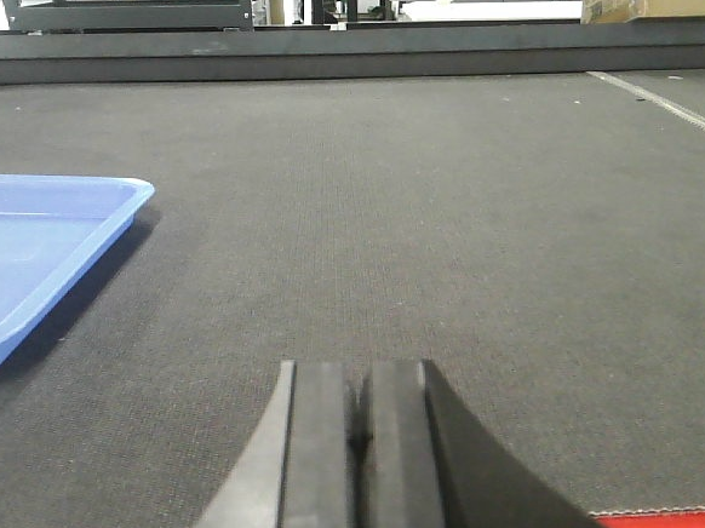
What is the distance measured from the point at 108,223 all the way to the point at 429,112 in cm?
49.2

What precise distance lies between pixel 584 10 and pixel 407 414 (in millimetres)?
1251

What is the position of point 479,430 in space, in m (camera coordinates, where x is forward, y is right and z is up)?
(0.094, 0.020, -0.026)

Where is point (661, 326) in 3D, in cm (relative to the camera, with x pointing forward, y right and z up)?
(36.3, 18.5, -3.7)

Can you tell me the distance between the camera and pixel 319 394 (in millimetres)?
101

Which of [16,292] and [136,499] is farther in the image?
[16,292]

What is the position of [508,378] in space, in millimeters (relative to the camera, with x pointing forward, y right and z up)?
(325, 83, -61)

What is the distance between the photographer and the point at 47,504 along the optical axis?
262mm

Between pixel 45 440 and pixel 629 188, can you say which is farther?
pixel 629 188

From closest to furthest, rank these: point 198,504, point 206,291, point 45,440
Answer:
point 198,504 → point 45,440 → point 206,291

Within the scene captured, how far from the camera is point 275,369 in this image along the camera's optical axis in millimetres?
336

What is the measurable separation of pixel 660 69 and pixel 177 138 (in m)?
0.778

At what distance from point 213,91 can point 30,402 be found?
70.9 centimetres

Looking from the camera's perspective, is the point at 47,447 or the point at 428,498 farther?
the point at 47,447

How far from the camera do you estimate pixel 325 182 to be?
59.4 cm

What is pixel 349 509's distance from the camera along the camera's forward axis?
78mm

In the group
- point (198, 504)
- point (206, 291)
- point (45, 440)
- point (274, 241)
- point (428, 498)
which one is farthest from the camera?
point (274, 241)

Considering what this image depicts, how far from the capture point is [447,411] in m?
0.098

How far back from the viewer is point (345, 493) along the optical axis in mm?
81

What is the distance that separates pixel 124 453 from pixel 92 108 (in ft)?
2.291

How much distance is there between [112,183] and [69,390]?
0.798ft

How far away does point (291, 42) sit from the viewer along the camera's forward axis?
97.2cm

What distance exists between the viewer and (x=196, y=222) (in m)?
0.515
